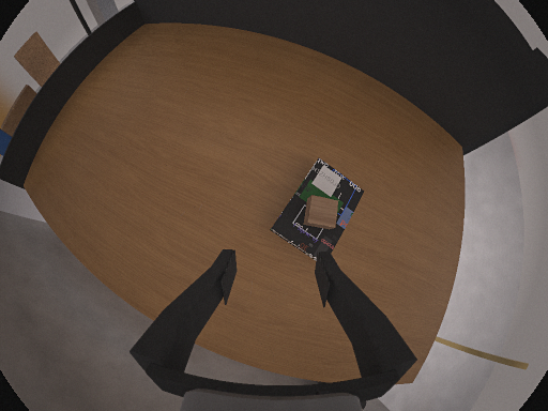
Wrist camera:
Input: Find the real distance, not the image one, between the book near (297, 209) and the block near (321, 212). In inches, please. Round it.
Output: 2 inches
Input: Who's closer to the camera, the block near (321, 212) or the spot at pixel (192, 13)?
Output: the block near (321, 212)
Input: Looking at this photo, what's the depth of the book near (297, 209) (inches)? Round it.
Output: 15 inches
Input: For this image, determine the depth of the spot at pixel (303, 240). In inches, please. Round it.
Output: 14 inches
